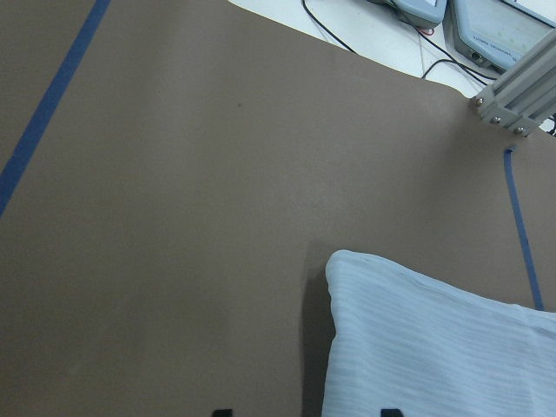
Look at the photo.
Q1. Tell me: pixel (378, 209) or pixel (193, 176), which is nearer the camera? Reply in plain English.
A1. pixel (193, 176)

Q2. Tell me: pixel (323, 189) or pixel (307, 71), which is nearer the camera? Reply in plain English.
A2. pixel (323, 189)

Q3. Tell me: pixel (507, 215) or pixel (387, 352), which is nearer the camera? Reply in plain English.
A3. pixel (387, 352)

